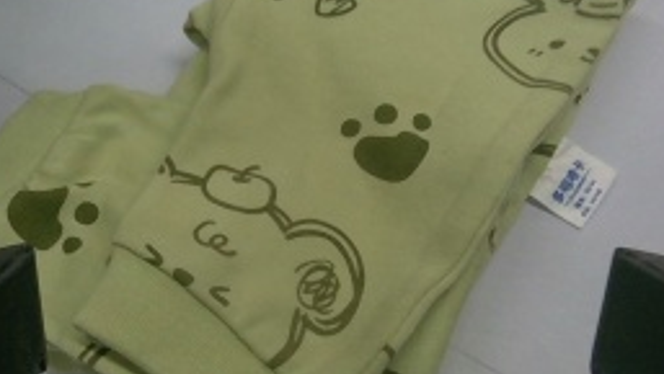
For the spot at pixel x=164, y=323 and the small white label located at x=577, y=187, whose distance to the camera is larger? small white label located at x=577, y=187
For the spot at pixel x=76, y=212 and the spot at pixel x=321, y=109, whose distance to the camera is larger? spot at pixel x=321, y=109
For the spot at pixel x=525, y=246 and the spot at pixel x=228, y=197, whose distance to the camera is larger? spot at pixel x=525, y=246
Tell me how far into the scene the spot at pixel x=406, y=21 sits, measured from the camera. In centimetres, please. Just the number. 20.5
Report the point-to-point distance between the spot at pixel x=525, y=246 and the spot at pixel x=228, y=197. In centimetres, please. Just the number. 9.9
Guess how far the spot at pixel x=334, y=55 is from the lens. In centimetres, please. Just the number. 19.8
